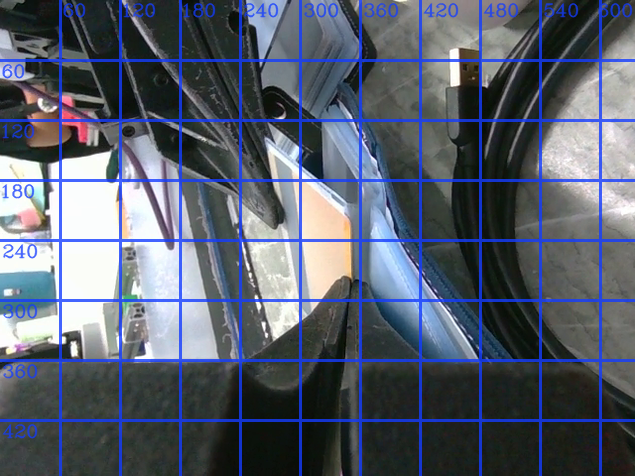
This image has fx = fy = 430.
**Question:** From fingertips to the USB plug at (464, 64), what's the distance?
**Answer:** 8.5 cm

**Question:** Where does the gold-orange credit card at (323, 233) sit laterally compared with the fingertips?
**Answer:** Left 0.9 cm

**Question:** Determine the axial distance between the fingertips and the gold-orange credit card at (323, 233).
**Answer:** 1.3 cm

